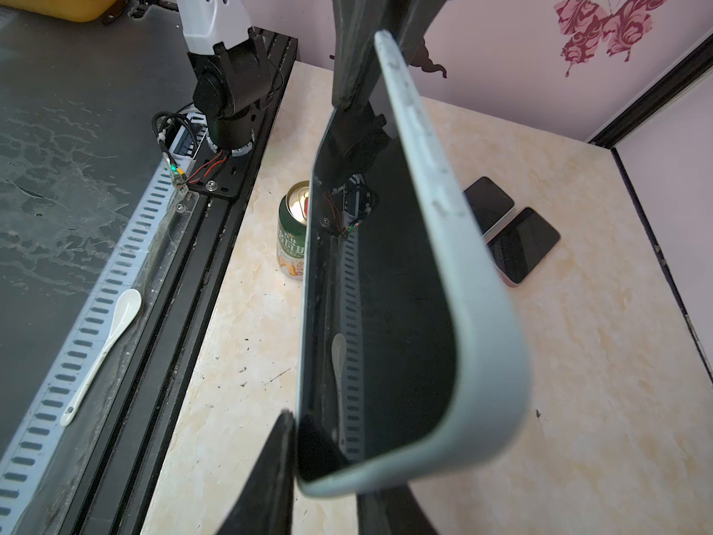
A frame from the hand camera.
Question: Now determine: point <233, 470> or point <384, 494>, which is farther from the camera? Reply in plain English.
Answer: Between point <233, 470> and point <384, 494>, the more distant from the lens is point <233, 470>.

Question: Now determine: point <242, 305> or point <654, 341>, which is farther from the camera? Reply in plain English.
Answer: Between point <242, 305> and point <654, 341>, the more distant from the lens is point <654, 341>.

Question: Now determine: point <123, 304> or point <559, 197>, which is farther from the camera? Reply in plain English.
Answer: Between point <123, 304> and point <559, 197>, the more distant from the lens is point <559, 197>.

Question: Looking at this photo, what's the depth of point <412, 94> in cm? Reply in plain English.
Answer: From the viewpoint of this photo, point <412, 94> is 7.9 centimeters away.

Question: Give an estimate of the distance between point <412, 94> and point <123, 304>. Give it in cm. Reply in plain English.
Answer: In the real scene, point <412, 94> and point <123, 304> are separated by 35.7 centimeters, point to point.

